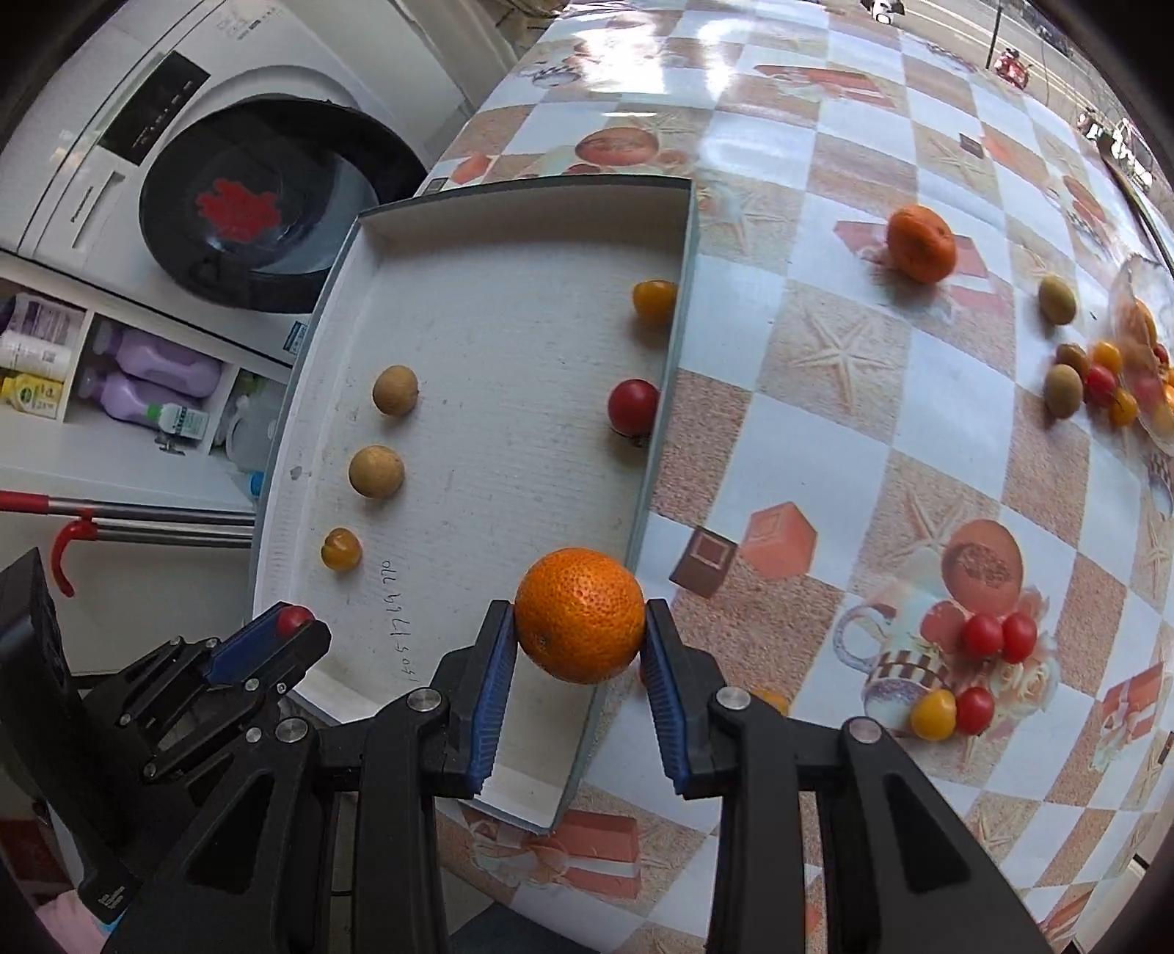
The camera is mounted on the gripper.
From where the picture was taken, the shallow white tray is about 21.5 centimeters away.
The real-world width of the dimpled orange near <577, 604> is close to 3.2 centimeters.
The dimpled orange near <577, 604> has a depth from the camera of 10.2 centimeters.
